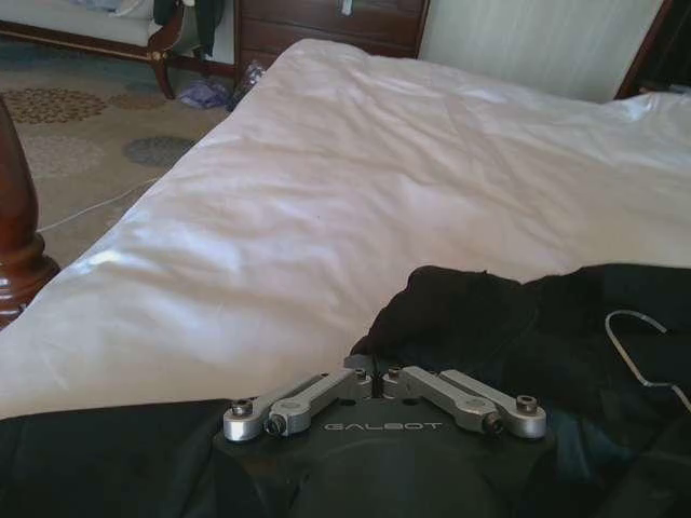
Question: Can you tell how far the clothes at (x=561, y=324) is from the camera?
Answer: 386 mm.

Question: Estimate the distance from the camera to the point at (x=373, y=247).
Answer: 452 mm.

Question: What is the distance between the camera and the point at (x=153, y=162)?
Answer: 1879 mm.

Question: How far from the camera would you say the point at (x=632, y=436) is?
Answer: 275 mm.

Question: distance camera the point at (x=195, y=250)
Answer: 395 mm.

